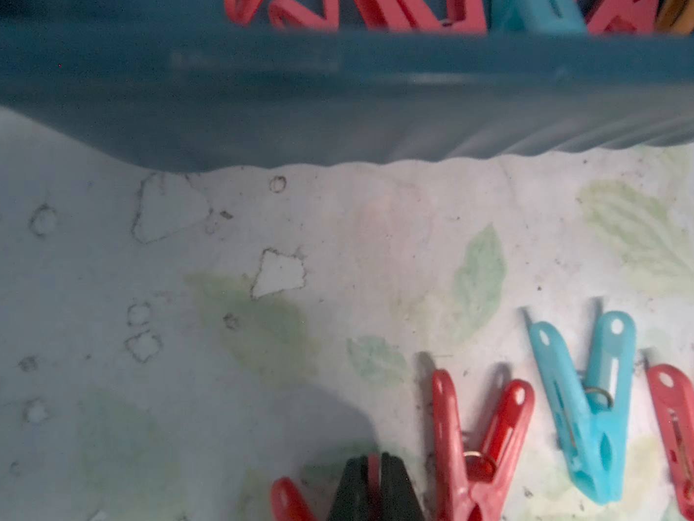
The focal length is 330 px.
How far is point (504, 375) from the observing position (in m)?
0.103

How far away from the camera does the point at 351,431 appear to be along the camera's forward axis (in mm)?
99

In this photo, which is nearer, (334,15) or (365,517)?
(365,517)

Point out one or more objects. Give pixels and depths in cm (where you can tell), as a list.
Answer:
- red clothespin [287, 507]: 9.3 cm
- counter [118, 317]: 9.7 cm
- blue clip [585, 419]: 9.4 cm
- storage box [371, 113]

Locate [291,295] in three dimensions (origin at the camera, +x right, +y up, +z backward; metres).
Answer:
(-0.016, -0.010, -0.100)

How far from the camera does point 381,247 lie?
0.102 meters

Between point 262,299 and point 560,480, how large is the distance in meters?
0.114

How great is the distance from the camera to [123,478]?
0.311 feet

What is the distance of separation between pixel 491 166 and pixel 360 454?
3.72 inches

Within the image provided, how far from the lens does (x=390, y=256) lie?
102 millimetres

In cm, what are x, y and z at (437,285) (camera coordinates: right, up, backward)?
(2.9, -0.8, -10.2)

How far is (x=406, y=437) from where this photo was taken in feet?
0.327

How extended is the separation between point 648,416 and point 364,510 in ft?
0.357

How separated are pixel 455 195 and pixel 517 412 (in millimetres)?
66

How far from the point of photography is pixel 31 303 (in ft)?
0.315

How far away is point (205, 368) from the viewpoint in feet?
0.319

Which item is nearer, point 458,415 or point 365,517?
point 365,517
